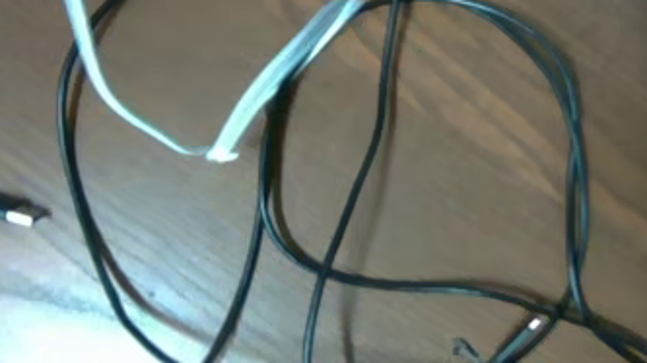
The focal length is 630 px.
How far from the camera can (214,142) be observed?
364mm

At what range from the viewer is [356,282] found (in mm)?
352

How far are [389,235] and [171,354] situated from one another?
0.442 ft

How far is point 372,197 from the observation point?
1.173 ft

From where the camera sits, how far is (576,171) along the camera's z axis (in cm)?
35.3

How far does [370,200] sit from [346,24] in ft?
0.335

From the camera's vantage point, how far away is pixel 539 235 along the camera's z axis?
35.1 centimetres

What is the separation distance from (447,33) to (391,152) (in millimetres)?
77

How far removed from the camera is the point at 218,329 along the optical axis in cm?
35.4

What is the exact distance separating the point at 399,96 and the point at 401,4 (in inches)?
2.11

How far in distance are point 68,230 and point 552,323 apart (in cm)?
27.3

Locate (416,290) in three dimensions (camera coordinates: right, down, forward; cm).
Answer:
(5.3, 6.1, 35.0)

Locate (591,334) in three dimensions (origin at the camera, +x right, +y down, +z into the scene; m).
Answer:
(0.156, 0.089, 0.345)

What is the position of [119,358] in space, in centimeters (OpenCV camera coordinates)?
(-10.8, 9.6, 35.6)

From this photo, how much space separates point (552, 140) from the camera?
0.356 metres

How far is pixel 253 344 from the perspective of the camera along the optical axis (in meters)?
0.353

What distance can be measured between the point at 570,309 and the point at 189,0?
27.9cm

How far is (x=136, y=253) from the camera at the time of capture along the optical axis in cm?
36.0
